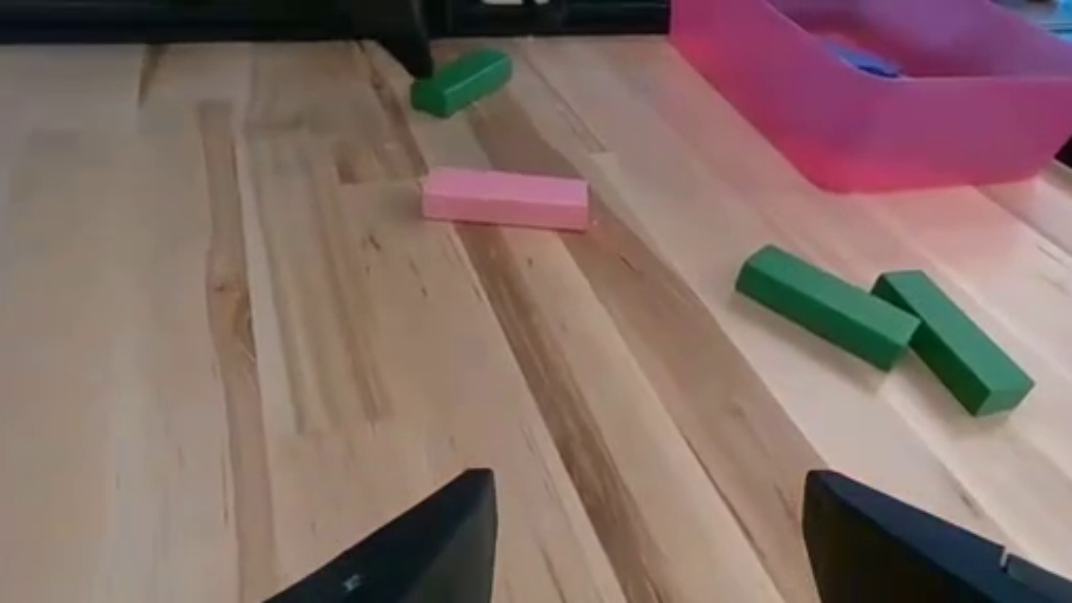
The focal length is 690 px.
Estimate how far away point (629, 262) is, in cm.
31.0
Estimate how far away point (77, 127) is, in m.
0.331
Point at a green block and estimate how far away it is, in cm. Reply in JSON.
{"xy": [826, 304], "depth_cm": 28.3}
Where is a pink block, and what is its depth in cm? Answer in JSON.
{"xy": [469, 197], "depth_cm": 30.9}
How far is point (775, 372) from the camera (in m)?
0.272
